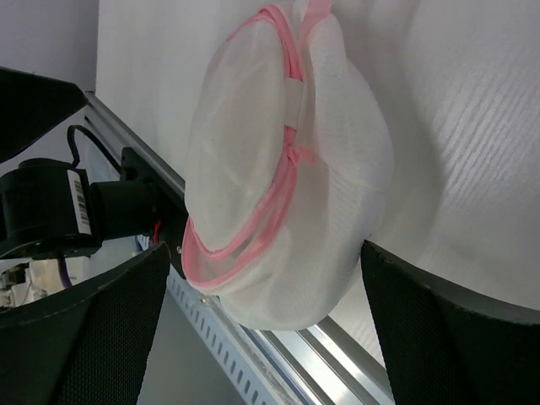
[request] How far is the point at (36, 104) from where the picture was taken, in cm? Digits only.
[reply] 18.6
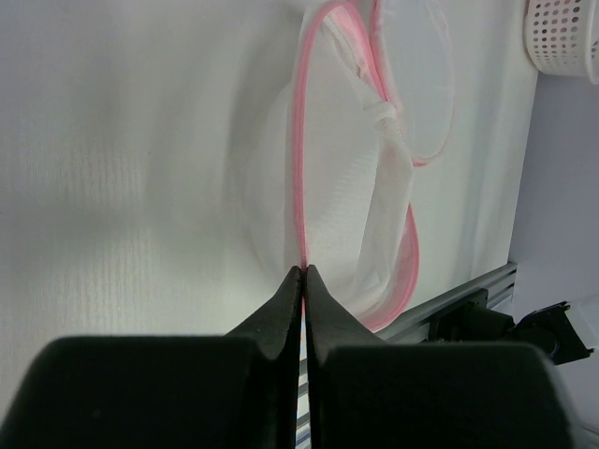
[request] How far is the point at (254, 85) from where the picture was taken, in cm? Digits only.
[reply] 21.6
